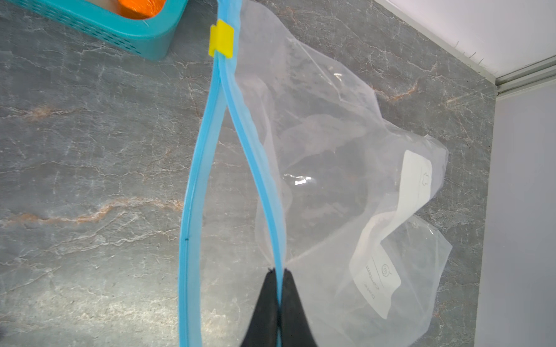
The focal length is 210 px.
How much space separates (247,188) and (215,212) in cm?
4.8

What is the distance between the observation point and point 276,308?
0.242 feet

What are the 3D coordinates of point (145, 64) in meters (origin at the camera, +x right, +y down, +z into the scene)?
(-0.159, -0.122, 0.246)

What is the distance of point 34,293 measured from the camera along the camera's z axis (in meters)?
0.206

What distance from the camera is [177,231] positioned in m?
0.247

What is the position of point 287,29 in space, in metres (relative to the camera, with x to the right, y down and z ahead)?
(0.014, -0.203, 0.306)

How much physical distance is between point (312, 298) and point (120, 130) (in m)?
0.304

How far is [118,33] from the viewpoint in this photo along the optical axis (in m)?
0.149

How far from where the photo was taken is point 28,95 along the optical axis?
0.211 meters

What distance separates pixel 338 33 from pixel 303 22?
0.062m

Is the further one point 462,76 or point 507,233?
point 462,76

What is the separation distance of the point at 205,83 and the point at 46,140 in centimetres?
17.2

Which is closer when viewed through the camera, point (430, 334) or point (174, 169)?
point (174, 169)

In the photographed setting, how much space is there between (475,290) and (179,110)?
22.27 inches

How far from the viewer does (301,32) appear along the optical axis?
31.3 cm

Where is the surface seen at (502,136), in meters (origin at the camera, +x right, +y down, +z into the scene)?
(0.469, -0.073, 0.438)

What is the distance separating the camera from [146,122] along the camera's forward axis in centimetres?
24.3

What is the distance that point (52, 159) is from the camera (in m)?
0.215

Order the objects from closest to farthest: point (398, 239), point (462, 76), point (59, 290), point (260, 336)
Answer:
point (260, 336)
point (59, 290)
point (398, 239)
point (462, 76)

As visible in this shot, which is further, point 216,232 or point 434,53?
point 434,53

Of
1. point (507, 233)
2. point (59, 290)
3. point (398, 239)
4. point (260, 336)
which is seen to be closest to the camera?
point (260, 336)

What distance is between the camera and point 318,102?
311mm

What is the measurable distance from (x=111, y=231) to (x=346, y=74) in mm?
369
